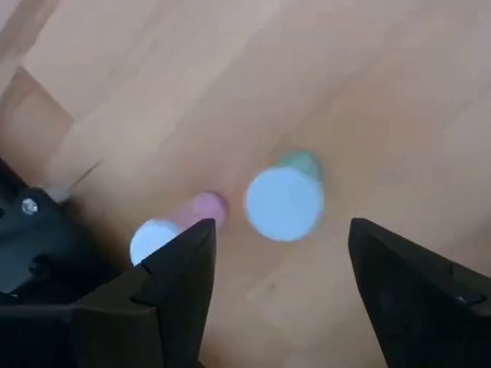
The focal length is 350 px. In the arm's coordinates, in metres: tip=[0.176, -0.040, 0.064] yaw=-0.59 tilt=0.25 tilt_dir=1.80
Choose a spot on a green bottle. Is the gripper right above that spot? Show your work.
Green bottle: pixel (285, 198)
Where the gripper would land: (285, 219)
Error right in the image ≈ 0.000 m
Error up in the image ≈ 0.009 m
Image right, in the arm's axes = (cos(yaw), sin(yaw)) = (cos(-0.59), sin(-0.59)) = (0.831, -0.556)
Image up, in the arm's axes = (-sin(yaw), cos(yaw)) = (0.556, 0.831)
Move = error right × image right + error up × image up = 0.000 × (0.831, -0.556) + 0.009 × (0.556, 0.831) = (0.005, 0.007) m
Target = tip + move = (0.176, -0.040) + (0.005, 0.007) = (0.181, -0.033) m
Distance to move = √(0.005² + 0.007²) = 0.009 m
Lined up (within 0.02 m)? 0.009 < 0.02, so yes
